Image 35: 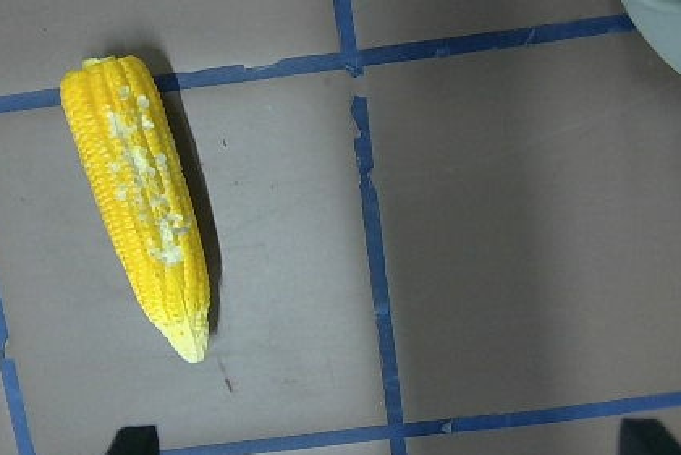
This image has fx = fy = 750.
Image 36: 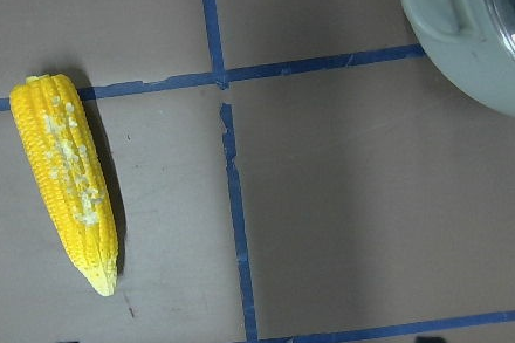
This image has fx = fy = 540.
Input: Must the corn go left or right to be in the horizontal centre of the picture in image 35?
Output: right
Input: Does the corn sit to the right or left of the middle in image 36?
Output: left
